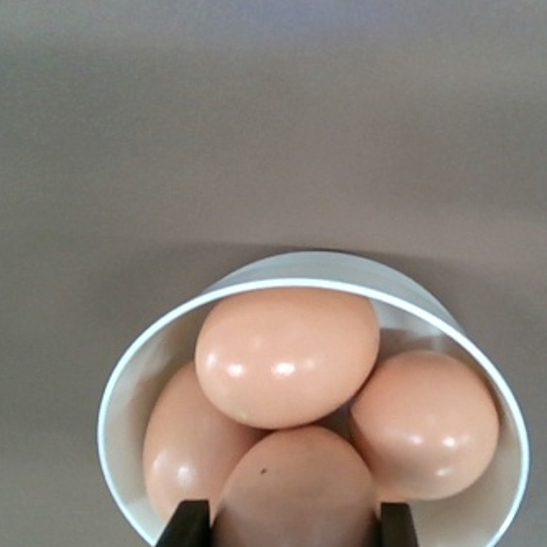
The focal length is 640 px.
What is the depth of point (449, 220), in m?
0.188
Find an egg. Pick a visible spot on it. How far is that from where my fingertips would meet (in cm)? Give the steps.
Where the fingertips would meet: pixel (297, 537), depth ≈ 16.4 cm
Egg: pixel (286, 353), depth ≈ 16.3 cm
Forward = object depth − fingertip depth = 16.3 − 16.4 = -0.1 cm
Right of the fingertips ≈ -0.3 cm
Down from the fingertips ≈ -4.8 cm
Total distance = √(forward² + right² + down²) = √((-0.1)² + (-0.3)² + (-4.8)²) = 4.8 cm
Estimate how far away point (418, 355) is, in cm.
18.8
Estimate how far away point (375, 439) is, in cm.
17.6
